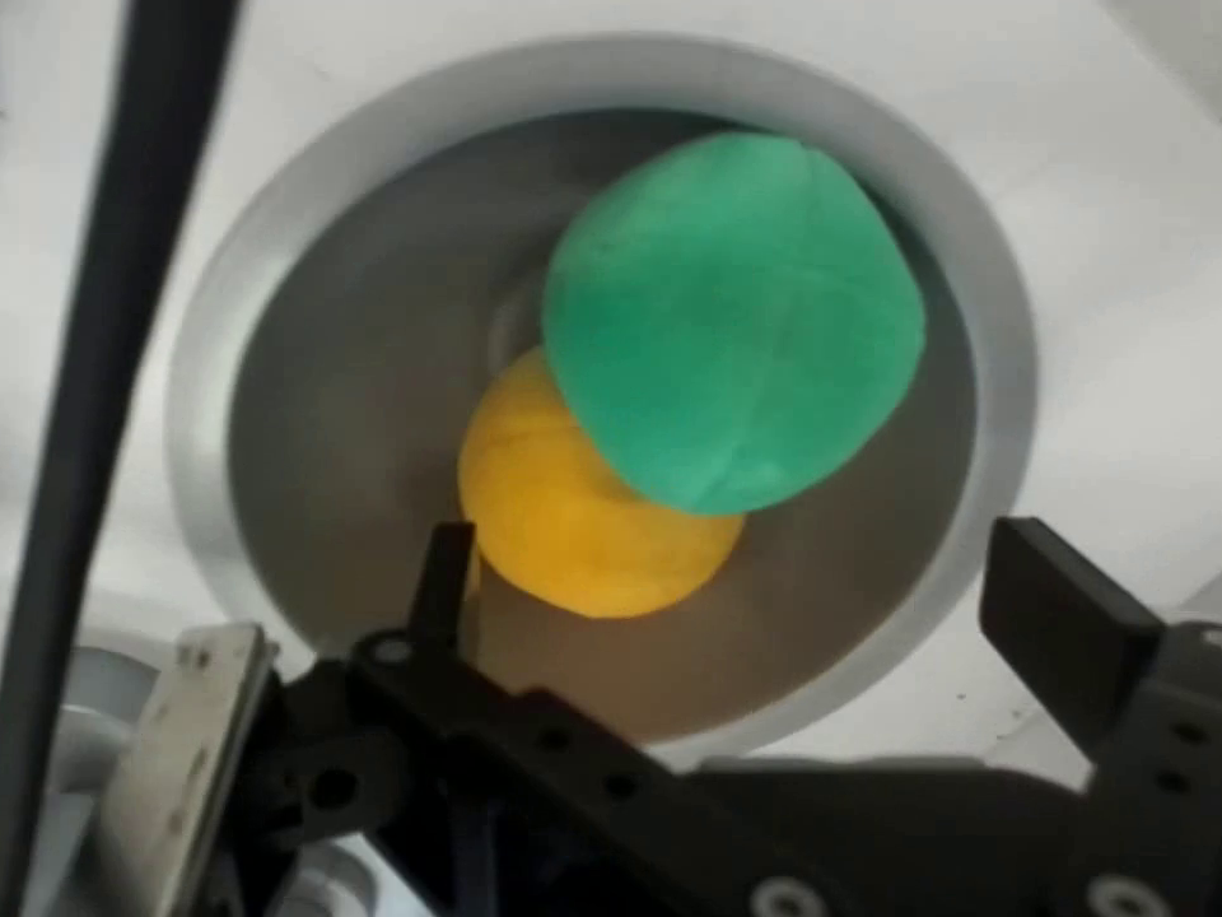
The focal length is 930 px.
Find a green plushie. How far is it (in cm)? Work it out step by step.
Pixel: (730, 310)
Edge pixels: (583, 427), (881, 216)
Apparent span = √((881 - 583)² + (427 - 216)²) = 365 px
True span ≈ 5.9 cm
Distance = focal length · true span / apparent span = 930 · 5.9 / 365 = 15.0 cm
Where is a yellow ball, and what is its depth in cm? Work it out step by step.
Pixel: (605, 552)
Edge pixels: (471, 422), (685, 597)
Apparent span = √((685 - 471)² + (597 - 422)²) = 276 px
True span ≈ 5.8 cm
Distance = focal length · true span / apparent span = 930 · 5.8 / 276 = 19.5 cm
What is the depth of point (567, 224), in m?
0.16
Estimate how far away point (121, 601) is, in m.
0.19
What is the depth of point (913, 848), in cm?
8.5
